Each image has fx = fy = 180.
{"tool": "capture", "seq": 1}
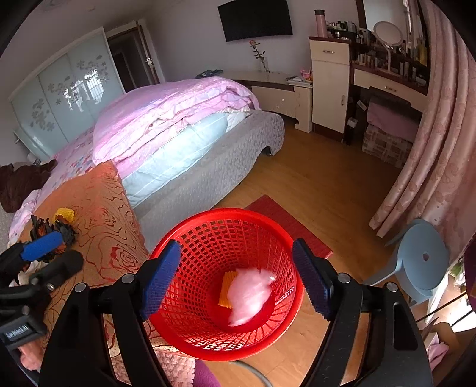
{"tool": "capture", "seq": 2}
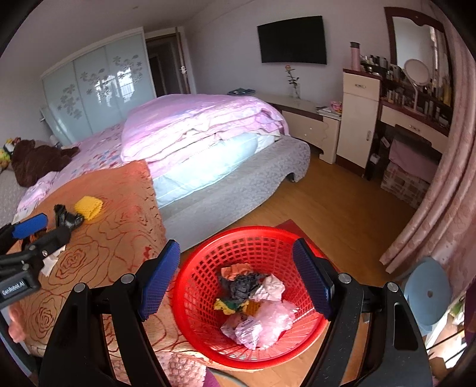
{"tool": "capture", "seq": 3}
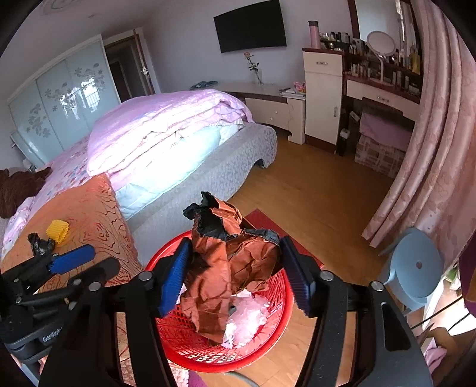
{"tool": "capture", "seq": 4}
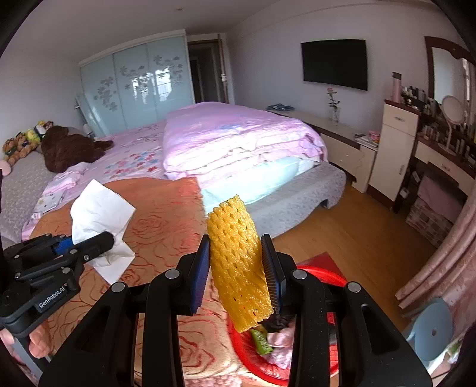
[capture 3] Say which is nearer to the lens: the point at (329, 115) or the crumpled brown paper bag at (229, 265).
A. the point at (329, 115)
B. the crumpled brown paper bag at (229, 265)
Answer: B
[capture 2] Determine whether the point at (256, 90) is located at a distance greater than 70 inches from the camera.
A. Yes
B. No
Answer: A
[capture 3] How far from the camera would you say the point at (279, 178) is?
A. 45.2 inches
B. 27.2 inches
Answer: A
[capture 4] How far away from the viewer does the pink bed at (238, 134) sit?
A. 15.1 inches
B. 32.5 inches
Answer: B
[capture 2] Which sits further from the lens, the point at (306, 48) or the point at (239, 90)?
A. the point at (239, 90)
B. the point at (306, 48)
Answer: A
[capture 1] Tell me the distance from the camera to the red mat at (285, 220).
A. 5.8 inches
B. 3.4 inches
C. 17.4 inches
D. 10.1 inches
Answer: C
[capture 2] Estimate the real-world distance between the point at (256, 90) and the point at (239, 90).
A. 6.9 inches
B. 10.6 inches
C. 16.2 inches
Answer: B
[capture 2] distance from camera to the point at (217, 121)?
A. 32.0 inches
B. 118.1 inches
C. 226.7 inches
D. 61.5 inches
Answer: A
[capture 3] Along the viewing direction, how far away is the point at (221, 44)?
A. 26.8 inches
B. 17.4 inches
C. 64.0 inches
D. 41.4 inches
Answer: C
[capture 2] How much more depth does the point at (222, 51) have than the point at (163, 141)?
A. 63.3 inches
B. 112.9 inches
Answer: A
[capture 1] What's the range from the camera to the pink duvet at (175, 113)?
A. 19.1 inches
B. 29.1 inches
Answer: B
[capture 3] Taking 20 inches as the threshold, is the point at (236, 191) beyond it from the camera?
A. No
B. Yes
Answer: B
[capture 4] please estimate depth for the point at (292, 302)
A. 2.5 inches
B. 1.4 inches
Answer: A
